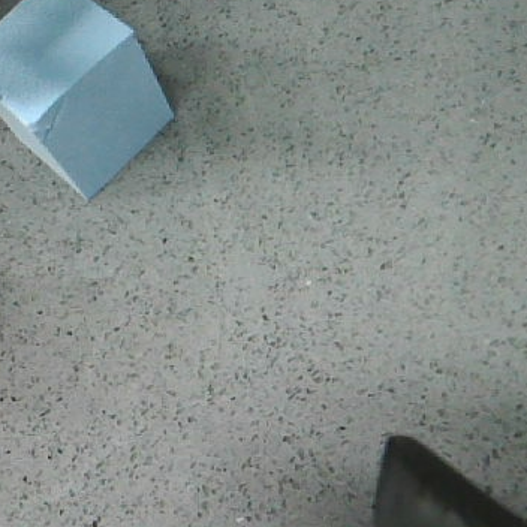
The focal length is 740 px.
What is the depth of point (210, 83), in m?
0.36
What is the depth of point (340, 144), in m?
0.33
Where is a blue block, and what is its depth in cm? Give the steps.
Location: (63, 69)
Edges: (7, 15), (141, 149)
Apparent size = sqrt((141 - 7)**2 + (149 - 15)**2) = 190 px
Actual size ~ 8.2 cm
Distance from the camera = focal length * actual size / apparent size = 740 * 8.2 / 190 = 31.9 cm
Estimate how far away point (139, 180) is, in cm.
35.1
